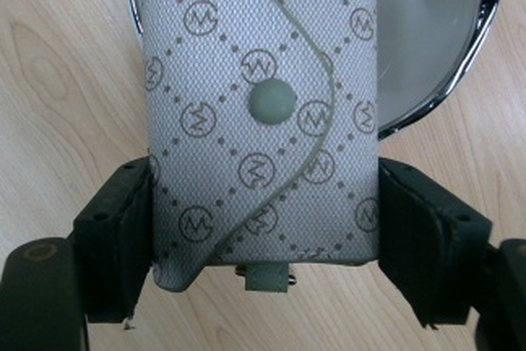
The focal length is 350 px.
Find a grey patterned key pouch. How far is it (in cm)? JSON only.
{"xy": [260, 28], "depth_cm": 8.0}
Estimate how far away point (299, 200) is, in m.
0.08
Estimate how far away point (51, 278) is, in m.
0.06
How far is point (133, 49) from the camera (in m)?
0.20
